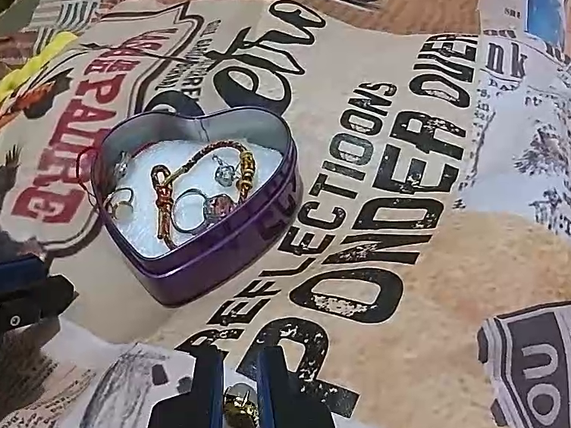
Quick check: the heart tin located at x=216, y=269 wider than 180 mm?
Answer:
nope
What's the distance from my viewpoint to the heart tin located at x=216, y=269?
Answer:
around 204 mm
